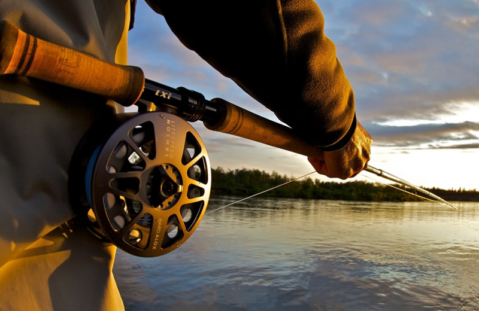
Q: Measure the straight-line distance from the cork rod handle located at [261, 130] to the fly fishing reel located at [142, 181]. Answer in cm. No need to be exact.
A: They're about 20 centimetres apart.
Q: how far away is the black rod section located at [181, 102] from the camera in this shot
Answer in cm. No need to be exact.
A: Somewhere near 48 centimetres.
Q: What's the distance to the surface at [290, 15] from the camera position, in cm? No need to be exact.
A: Estimated at 45 centimetres.
Q: Quick check: how far is the surface at [291, 20] from the black rod section located at [181, 102], in cm? No need to be exact.
A: 11 centimetres or so.
Q: The surface at [290, 15] to the surface at [20, 99], how far, in cm? No need to be exact.
A: 20 centimetres or so.
Q: For this photo, is the fly fishing reel located at [142, 181] or the cork rod handle located at [261, 130] closer to the camera?
A: The fly fishing reel, it seems.
